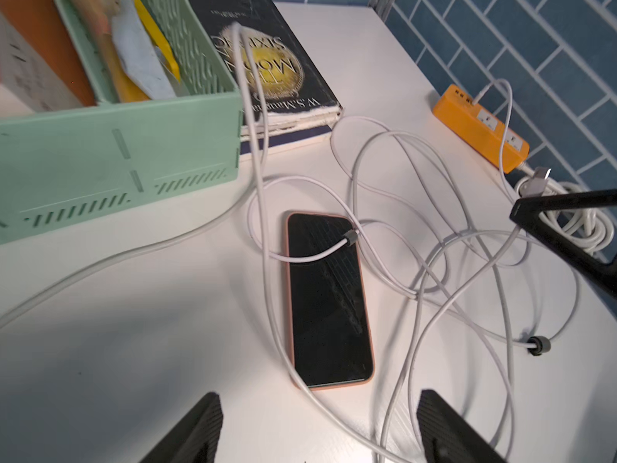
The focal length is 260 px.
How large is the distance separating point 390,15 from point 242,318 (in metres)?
0.627

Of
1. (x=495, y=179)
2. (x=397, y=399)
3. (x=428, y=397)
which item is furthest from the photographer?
(x=495, y=179)

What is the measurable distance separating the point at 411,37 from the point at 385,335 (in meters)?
0.556

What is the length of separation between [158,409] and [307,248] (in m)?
0.150

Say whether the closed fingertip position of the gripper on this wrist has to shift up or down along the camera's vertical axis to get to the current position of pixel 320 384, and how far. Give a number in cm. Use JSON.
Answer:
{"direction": "down", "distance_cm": 5.4}

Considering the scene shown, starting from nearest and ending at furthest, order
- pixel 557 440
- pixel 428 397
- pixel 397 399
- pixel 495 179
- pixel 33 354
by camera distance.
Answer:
pixel 428 397 → pixel 33 354 → pixel 397 399 → pixel 557 440 → pixel 495 179

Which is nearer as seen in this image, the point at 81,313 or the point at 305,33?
the point at 81,313

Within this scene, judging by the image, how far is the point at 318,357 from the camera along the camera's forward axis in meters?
0.198

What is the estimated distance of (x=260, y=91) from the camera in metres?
0.271

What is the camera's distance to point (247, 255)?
22.9cm

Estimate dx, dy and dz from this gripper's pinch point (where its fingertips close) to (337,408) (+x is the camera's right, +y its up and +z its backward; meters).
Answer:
(0.019, -0.075, -0.104)

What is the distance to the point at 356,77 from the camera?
1.316 ft

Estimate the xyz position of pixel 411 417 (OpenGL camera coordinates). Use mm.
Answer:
(88, -148, -208)

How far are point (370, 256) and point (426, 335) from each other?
91 mm

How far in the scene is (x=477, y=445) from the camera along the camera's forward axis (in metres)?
0.061

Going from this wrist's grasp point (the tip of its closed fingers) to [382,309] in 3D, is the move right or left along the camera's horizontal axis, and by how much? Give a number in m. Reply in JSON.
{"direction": "right", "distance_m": 0.067}

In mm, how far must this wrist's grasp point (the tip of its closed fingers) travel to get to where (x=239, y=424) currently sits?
121

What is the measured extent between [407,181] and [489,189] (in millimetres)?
161

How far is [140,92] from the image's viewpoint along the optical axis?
0.236 m

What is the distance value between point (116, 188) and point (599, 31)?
577 mm

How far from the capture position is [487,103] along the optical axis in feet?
1.494

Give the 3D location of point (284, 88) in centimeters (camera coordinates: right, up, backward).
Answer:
(-2.6, 14.5, -29.0)

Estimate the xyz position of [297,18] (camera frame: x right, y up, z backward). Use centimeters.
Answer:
(-1.6, 30.6, -41.6)

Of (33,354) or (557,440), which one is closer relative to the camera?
(33,354)

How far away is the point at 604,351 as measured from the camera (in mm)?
318

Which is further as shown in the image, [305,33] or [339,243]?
[305,33]

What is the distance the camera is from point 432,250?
0.296 metres
